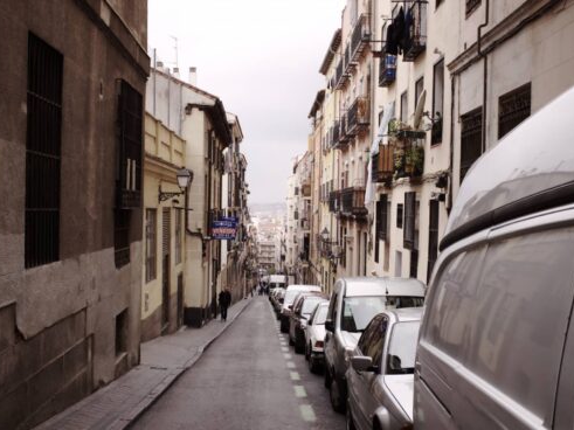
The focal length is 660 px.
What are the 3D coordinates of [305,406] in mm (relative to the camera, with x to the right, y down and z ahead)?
(292, 2990, 10293)

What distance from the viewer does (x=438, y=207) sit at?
1626 centimetres

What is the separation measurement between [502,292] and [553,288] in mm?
602

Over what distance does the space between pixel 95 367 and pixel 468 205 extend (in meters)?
8.30

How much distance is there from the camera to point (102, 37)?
10513 mm

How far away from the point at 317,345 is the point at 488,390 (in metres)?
11.0

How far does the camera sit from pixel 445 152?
15654 millimetres

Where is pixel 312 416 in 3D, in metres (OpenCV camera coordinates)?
(0.37, 2.93, 9.57)

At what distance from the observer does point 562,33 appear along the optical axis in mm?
8974

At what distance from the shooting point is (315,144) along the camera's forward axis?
57.6 metres

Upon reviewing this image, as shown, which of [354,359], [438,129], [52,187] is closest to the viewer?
[354,359]

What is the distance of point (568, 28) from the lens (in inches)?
347

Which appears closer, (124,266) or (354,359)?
(354,359)

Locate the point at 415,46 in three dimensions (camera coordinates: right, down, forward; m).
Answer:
(3.49, -4.58, 17.87)

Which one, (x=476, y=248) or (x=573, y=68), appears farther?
(x=573, y=68)

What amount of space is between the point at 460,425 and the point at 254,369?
11304 millimetres

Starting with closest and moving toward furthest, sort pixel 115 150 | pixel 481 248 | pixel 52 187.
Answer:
pixel 481 248
pixel 52 187
pixel 115 150

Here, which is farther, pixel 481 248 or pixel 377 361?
pixel 377 361

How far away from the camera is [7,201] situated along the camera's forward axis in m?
6.81

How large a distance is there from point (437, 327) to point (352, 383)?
12.8ft

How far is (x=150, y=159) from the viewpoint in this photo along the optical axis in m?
17.5

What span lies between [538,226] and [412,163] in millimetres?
15592

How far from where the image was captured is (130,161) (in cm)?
1259
